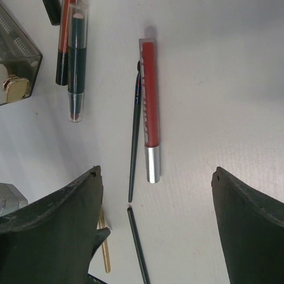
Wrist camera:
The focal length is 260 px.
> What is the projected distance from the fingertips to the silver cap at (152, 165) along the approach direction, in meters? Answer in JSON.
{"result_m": 0.055}
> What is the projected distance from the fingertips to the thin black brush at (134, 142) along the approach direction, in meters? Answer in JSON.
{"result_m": 0.081}
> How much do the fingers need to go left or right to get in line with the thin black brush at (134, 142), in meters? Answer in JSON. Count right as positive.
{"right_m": -0.024}
